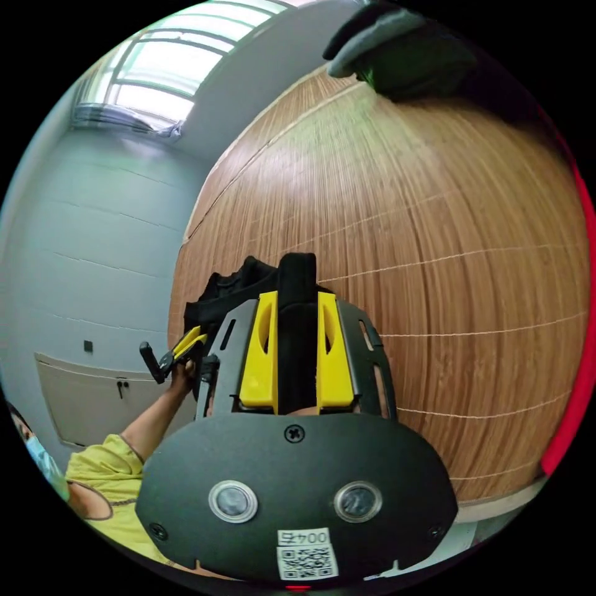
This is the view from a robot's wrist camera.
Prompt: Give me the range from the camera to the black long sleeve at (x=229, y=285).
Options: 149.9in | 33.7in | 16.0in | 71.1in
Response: 16.0in

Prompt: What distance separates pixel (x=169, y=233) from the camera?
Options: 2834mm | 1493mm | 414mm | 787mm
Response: 1493mm

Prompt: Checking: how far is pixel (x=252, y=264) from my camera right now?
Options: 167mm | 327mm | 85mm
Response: 327mm

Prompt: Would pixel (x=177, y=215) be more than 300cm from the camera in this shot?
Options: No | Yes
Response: No

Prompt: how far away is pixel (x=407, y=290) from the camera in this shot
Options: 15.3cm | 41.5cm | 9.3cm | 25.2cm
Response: 15.3cm

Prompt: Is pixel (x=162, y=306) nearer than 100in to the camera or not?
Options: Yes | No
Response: Yes

